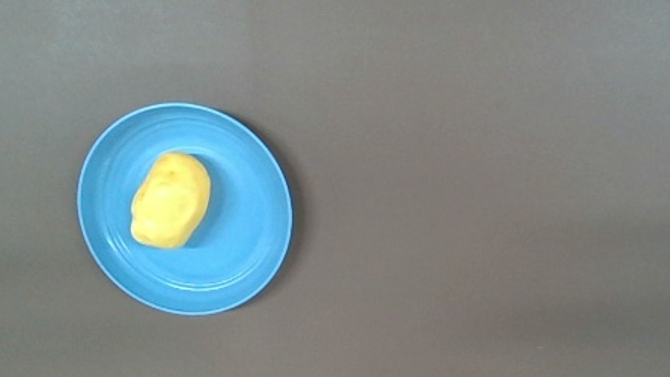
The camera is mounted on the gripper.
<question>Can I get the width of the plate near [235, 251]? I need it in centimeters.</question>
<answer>19.9 cm</answer>
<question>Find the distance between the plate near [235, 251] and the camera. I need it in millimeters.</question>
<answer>557 mm from the camera.</answer>
